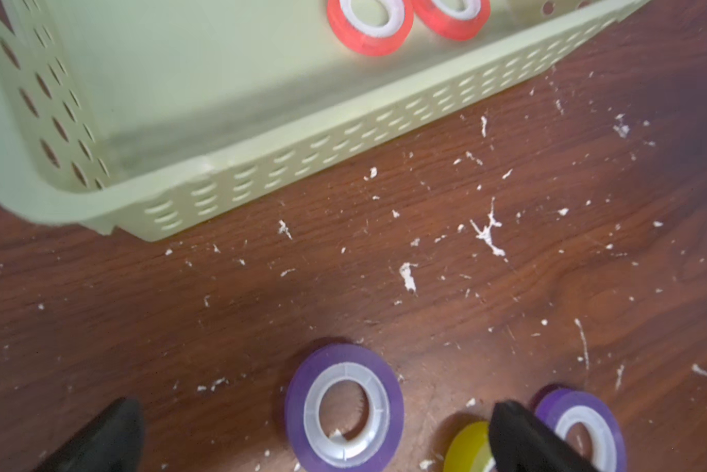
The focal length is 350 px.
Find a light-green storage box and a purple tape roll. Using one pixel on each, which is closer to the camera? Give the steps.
Light-green storage box: at (171, 88), depth ~ 17.2 cm
Purple tape roll: at (342, 462), depth ~ 15.1 cm
Depths: 15.1 < 17.2
Answer: purple tape roll
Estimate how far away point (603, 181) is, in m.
0.239
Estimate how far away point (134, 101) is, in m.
0.166
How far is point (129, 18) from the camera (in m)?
0.174
